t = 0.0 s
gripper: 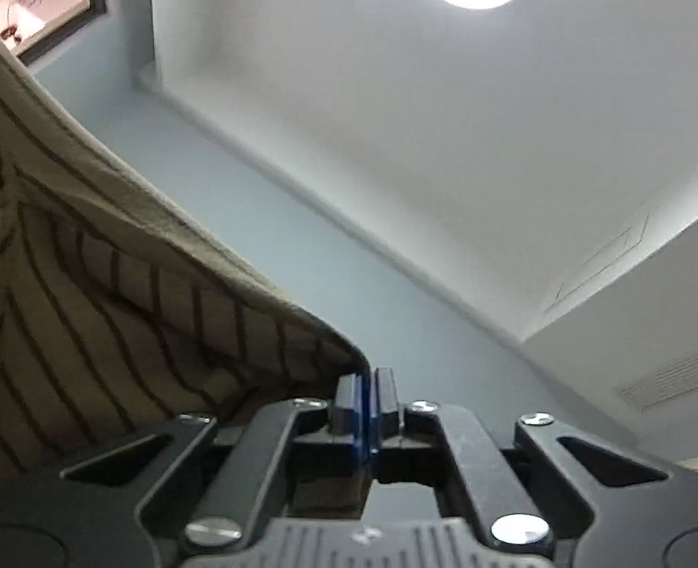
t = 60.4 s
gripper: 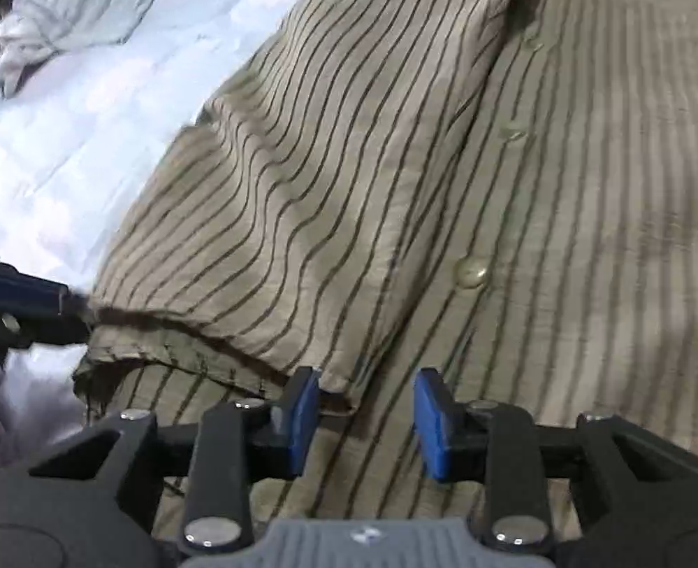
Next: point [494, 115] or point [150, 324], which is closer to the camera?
point [150, 324]
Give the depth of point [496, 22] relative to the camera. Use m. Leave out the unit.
0.28
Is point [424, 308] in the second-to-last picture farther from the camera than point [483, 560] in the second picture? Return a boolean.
true
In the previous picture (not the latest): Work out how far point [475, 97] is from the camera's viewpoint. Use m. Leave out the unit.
1.76
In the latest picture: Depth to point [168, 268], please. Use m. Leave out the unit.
0.21
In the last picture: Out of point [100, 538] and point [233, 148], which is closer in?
point [100, 538]
